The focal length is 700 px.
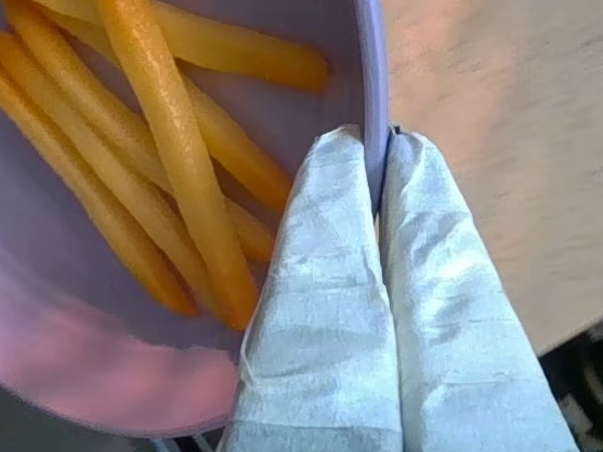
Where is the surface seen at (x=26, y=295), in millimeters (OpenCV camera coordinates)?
(-85, 22, 219)

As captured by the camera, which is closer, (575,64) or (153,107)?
(153,107)

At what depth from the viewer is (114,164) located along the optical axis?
0.617ft

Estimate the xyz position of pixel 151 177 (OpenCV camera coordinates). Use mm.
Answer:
(-40, -13, 185)

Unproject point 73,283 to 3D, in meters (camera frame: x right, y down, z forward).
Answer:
(-0.071, 0.018, 0.221)

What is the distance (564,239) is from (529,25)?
0.083 meters

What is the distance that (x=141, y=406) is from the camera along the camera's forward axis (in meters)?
0.195

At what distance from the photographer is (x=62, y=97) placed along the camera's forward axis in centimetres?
19.1

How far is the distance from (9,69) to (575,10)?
0.612ft

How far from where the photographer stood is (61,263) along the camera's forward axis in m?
0.222

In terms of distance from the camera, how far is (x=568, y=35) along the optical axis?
24.5 centimetres

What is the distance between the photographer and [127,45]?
162mm

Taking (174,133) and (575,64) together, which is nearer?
(174,133)

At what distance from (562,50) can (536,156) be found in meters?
0.041

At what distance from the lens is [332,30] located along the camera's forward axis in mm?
153

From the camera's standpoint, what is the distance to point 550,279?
0.281 m

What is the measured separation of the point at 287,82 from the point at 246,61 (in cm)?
1.1

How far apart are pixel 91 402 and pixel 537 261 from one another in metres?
0.177

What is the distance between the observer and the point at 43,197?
223 millimetres

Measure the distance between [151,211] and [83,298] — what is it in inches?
2.02
